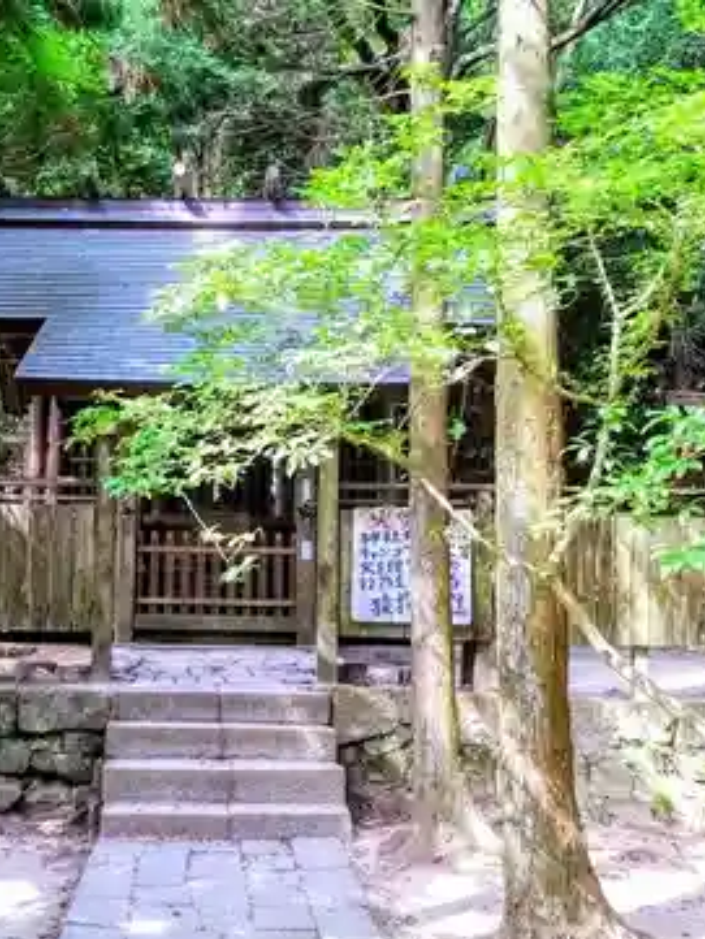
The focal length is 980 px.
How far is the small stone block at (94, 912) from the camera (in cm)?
459.4
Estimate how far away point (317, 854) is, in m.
5.51
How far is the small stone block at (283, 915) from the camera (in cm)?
455.1
